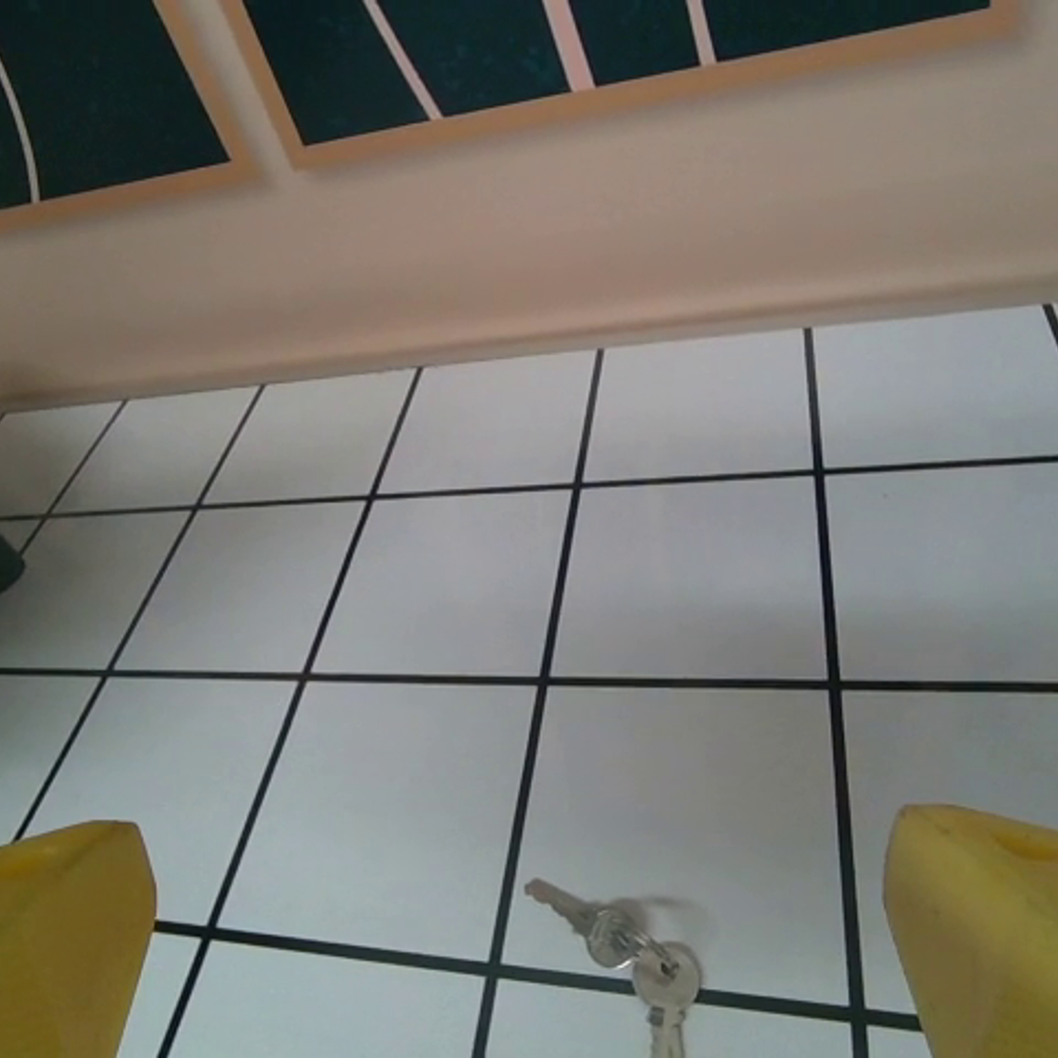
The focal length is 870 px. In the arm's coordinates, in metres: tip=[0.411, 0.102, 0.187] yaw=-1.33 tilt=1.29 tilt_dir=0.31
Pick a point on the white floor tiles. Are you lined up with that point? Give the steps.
White floor tiles: pixel (693, 598)
Going straight down, the gripper lands: below the picture
Offset right in the picture ≈ 0.030 m
Offset up in the picture ≈ 0.178 m
Picture right, in the arm's axes = (cos(yaw), sin(yaw)) = (cos(-1.33), sin(-1.33)) = (0.238, -0.971)
Picture up, in the arm's axes = (-sin(yaw), cos(yaw)) = (0.971, 0.238)
Move = offset right × picture right + offset up × picture up = 0.030 × (0.238, -0.971) + 0.178 × (0.971, 0.238) = (0.180, 0.013) m
Goal = tip + move = (0.411, 0.102) + (0.180, 0.013) = (0.591, 0.115) m
Length of the move = √(0.180² + 0.013²) = 0.180 m
Lined up (within 0.02 m)? 0.180 ≥ 0.02, so no
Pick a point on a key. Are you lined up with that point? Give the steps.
Key: pixel (627, 951)
Going straight down, the gripper lands: below the picture
Offset right in the picture ≈ -0.009 m
Offset up in the picture ≈ 0.056 m
Picture right, in the arm's axes = (cos(yaw), sin(yaw)) = (cos(-1.33), sin(-1.33)) = (0.238, -0.971)
Picture up, in the arm's axes = (-sin(yaw), cos(yaw)) = (0.971, 0.238)
Move = offset right × picture right + offset up × picture up = -0.009 × (0.238, -0.971) + 0.056 × (0.971, 0.238) = (0.052, 0.022) m
Goal = tip + move = (0.411, 0.102) + (0.052, 0.022) = (0.463, 0.124) m
Length of the move = √(0.052² + 0.022²) = 0.056 m
Lined up (within 0.02 m)? 0.056 ≥ 0.02, so no
